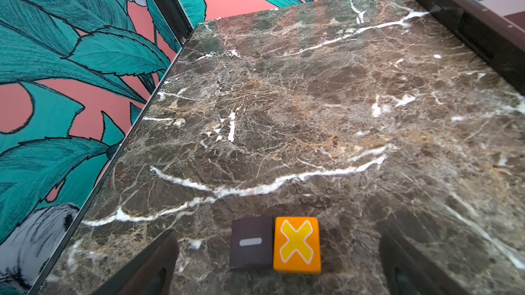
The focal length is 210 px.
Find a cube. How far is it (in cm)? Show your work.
Pixel: (296, 257)
Edges: (274, 244), (319, 245)
Apparent span = √((319 − 274)² + (245 − 244)²) = 45 px
Real span ≈ 2.8 cm
Depth = focal length × real span ÷ apparent span = 210 × 2.8 ÷ 45 = 13.1 cm
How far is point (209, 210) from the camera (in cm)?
17.4
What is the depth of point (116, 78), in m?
0.32
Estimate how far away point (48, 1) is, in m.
0.24
